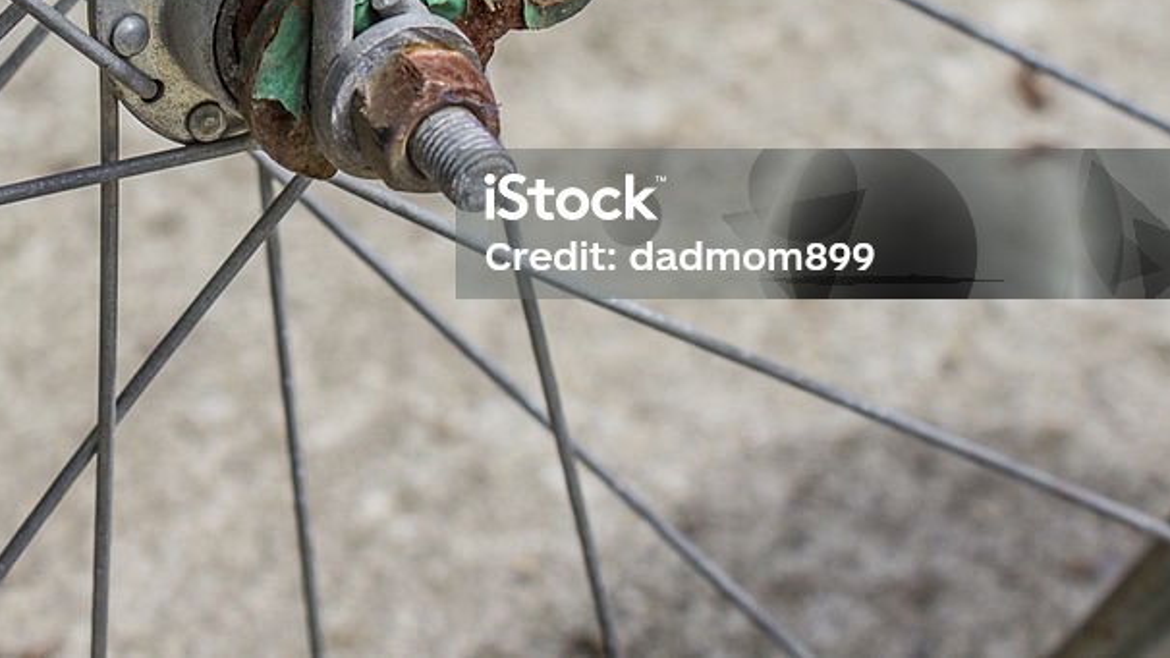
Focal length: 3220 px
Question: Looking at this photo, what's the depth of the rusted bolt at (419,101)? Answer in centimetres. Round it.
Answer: 38 cm.

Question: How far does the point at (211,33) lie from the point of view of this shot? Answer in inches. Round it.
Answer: 16 in.

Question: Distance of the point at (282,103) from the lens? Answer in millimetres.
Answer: 390 mm.

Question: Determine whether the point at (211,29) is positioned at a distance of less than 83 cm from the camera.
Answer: Yes.

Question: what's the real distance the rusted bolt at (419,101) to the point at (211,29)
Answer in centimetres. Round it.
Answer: 3 cm.

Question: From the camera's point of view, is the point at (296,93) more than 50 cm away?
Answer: No.

